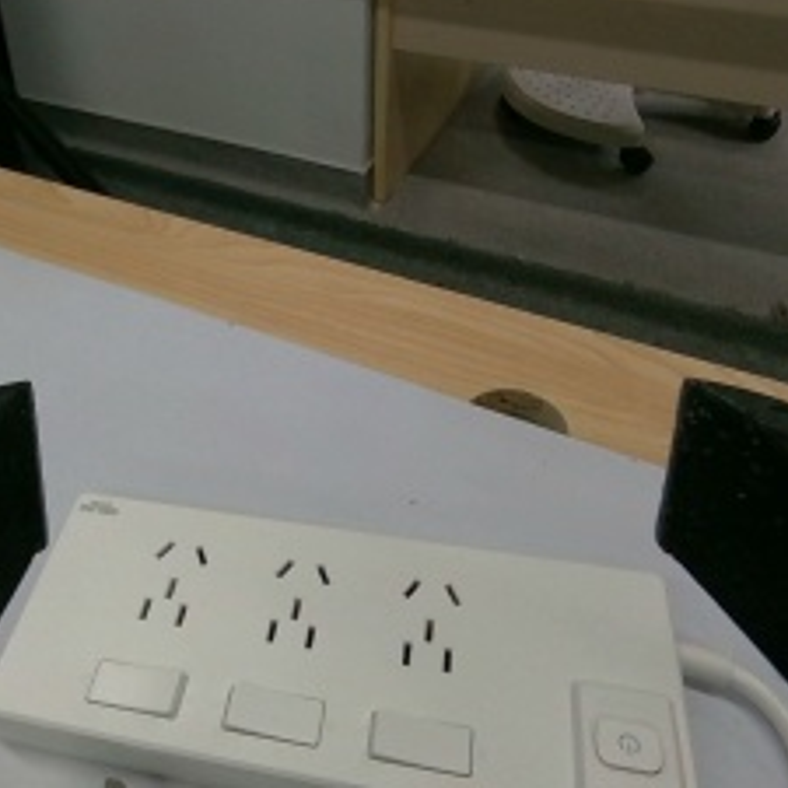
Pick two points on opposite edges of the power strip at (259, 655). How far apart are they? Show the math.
Real size ~ 21.1 cm
Opposite edges: (20, 621), (685, 716)
Size in the image = sqrt((685 - 20)**2 + (716 - 621)**2) = 672 px
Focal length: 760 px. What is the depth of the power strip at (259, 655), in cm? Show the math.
Distance = focal length * real size / size in the image = 760 * 21.1 / 672 = 23.9 cm
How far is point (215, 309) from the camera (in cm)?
44.1
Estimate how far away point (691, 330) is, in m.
1.283
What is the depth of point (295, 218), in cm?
158.9
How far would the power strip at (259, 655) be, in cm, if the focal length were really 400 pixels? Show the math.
Distance = focal length * real size / size in the image = 400 * 21.1 / 672 = 12.6 cm
